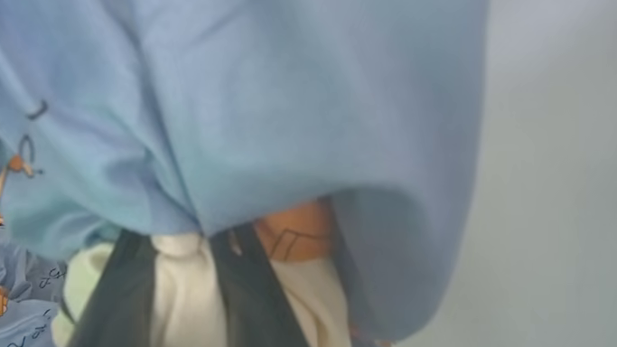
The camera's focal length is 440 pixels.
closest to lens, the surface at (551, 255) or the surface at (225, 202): The surface at (225, 202).
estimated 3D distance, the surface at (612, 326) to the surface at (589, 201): 133 mm.
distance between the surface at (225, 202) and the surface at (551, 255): 522 mm.
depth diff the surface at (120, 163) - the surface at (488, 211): -438 mm.
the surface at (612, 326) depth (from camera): 529 mm.
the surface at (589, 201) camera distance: 581 mm.
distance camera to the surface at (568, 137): 609 mm.
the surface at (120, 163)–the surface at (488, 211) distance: 488 mm.
